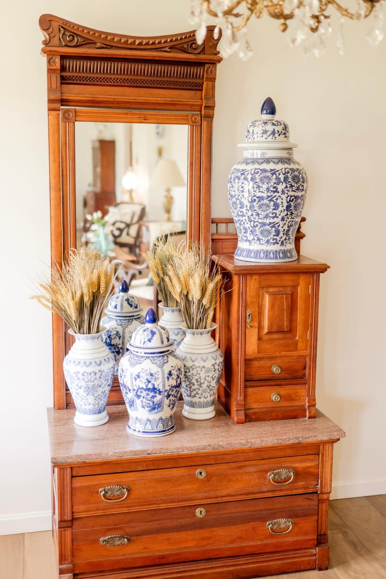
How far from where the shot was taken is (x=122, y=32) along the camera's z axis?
8.11 ft

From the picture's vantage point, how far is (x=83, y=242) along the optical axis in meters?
2.51

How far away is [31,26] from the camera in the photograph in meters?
2.39

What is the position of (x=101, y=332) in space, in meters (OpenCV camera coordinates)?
(-0.35, 0.17, 2.39)

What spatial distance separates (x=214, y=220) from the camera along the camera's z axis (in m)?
2.66

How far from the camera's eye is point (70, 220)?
8.13 ft

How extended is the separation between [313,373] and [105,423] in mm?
842

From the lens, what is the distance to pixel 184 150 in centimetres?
256

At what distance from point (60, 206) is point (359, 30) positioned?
1492 millimetres

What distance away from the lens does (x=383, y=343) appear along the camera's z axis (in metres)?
3.01

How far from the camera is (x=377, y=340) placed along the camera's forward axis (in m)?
3.00

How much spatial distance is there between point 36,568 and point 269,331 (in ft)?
4.29

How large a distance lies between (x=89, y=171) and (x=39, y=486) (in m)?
1.36

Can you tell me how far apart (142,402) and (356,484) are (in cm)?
139

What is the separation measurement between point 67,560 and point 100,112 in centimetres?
167

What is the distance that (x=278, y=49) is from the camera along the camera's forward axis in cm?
264

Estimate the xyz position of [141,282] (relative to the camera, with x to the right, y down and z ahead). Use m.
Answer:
(-0.21, -0.03, 2.59)

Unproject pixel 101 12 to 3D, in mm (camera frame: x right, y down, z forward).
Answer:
(-353, -1076, 2441)
